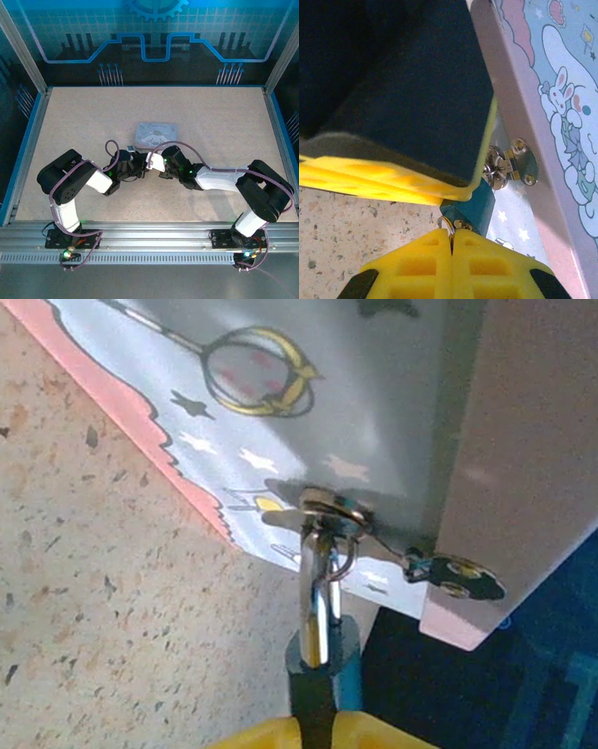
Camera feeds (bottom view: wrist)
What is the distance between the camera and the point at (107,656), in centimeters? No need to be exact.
13 cm
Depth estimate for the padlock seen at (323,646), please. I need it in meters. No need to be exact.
0.09 m
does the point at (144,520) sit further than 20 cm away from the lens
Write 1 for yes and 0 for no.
0
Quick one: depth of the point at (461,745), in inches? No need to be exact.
26 in
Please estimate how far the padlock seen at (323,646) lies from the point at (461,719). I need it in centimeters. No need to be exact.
64 cm
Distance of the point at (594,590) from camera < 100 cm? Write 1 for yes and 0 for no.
1
